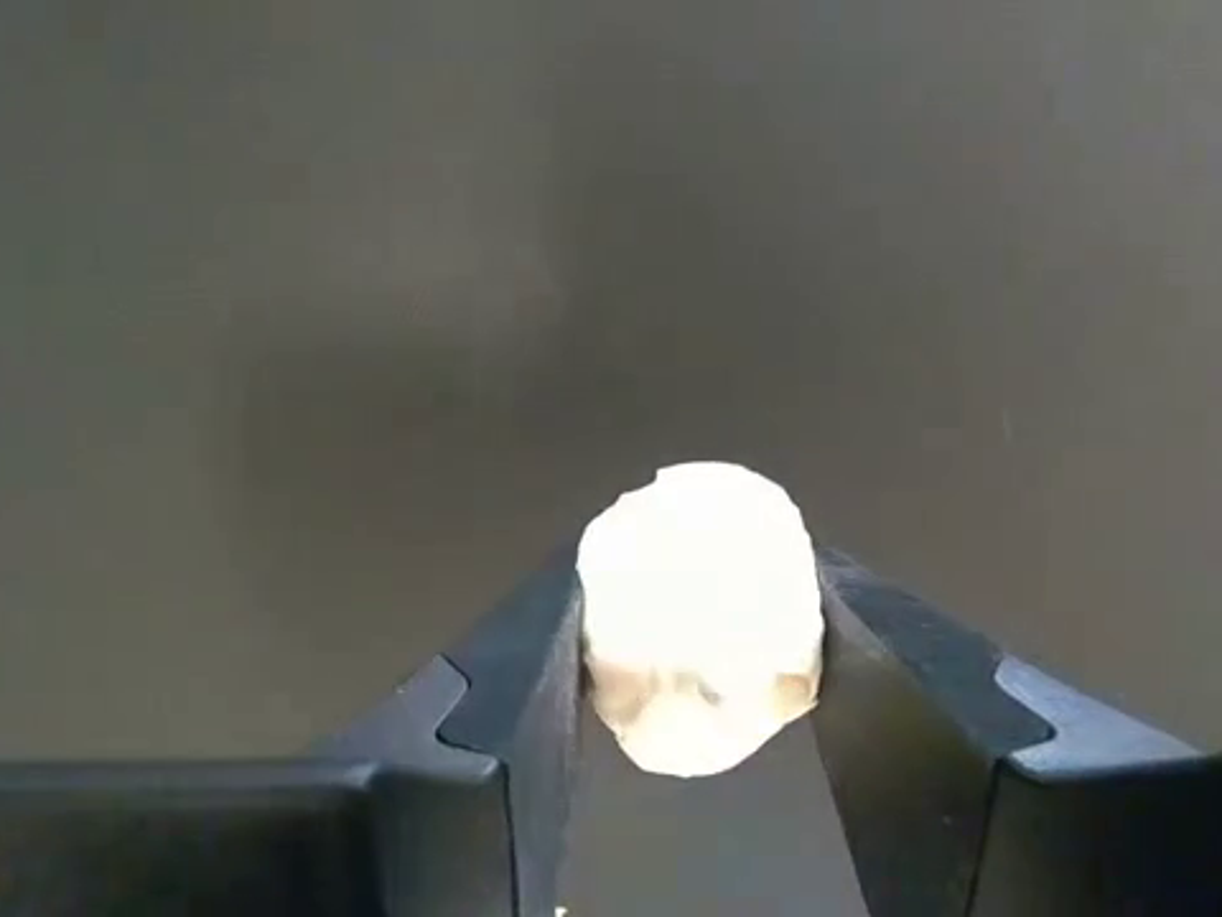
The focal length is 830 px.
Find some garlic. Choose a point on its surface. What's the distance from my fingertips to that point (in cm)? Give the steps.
Where the fingertips would meet: at (715, 598), depth ≈ 10.9 cm
Garlic: at (701, 645), depth ≈ 9.0 cm
Ahead = object depth - fingertip depth = 9.0 - 10.9 = -1.9 cm
Right of the fingertips ≈ -0.3 cm
Down from the fingertips ≈ 0.2 cm
Distance = sqrt(ahead^2 + right^2 + down^2) = sqrt((-1.9)^2 + (-0.3)^2 + 0.2^2) = 1.9 cm
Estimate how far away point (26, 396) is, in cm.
14.6
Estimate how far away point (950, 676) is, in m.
0.072
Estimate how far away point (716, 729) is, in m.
0.093
